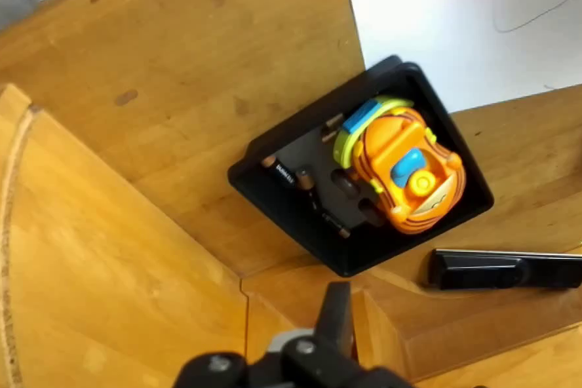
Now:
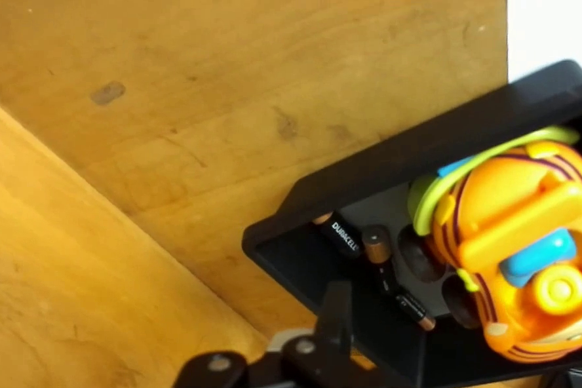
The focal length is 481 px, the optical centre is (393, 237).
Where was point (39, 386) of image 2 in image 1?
[111, 282]
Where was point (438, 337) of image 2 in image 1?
[353, 240]
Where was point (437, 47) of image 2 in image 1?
[324, 53]
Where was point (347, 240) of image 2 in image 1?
[287, 176]
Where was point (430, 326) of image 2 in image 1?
[347, 234]
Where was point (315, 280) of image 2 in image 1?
[271, 201]
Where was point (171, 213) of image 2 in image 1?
[163, 177]
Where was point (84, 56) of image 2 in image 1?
[112, 75]
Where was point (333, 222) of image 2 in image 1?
[277, 165]
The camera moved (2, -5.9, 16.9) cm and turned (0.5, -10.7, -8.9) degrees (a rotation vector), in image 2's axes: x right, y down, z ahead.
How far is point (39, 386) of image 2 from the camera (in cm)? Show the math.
In image 1: (111, 282)
Lens distortion: small
Without the rotation = (111, 282) rotated by (-0.5, 10.7, 8.9) degrees = (217, 248)
Shift in x = 217 - 39 = 178 px
Pixels from centre = 217 - 393 = -176 px
Depth = (focal length × move right - pixels from centre × move ahead) / shift = (481 × 2 - (-176) × 16.9) / 178 = (962 - (-2974.4)) / 178 = 3936.4 / 178 = 22.1 cm
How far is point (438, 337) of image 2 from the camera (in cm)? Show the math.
In image 1: (353, 240)
Lens distortion: small
Without the rotation = (353, 240) rotated by (-0.5, 10.7, 8.9) degrees = (442, 245)
Shift in y = 245 - 337 = -92 px
Pixels from centre = 245 - 237 = 8 px
Depth = (focal length × move down - pixels from centre × move ahead) / shift = (481 × (-5.9) - 8 × 16.9) / (-92) = (-2837.9 - 135.2) / (-92) = -2973.1 / (-92) = 32.3 cm
